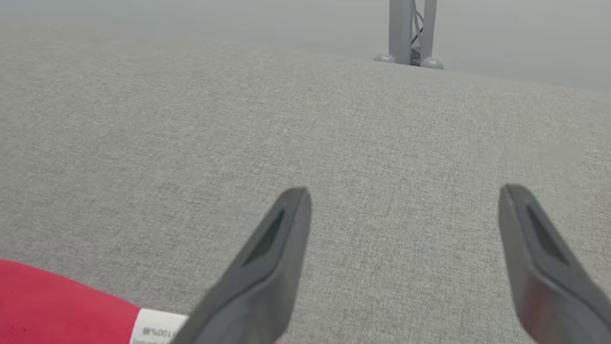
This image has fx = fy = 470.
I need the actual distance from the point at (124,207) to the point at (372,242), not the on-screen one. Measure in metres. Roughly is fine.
0.14 m
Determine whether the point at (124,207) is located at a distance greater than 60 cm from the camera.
No
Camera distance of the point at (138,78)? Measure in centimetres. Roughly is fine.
42 cm
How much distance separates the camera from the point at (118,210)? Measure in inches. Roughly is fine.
11 in
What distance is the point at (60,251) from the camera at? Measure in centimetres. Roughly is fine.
26 cm
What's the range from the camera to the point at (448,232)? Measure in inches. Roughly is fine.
10 in
